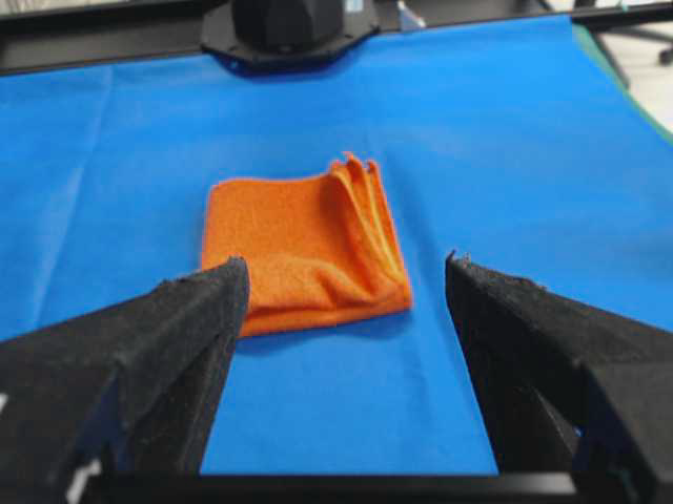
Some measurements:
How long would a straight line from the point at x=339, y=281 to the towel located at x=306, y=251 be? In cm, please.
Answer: 4.5 centimeters
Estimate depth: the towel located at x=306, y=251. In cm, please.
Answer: 47.8 centimeters
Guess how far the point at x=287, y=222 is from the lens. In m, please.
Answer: 0.506 meters
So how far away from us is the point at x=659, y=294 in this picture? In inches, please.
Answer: 17.6 inches
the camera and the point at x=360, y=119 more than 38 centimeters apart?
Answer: yep
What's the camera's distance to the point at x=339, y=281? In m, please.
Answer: 0.445 meters
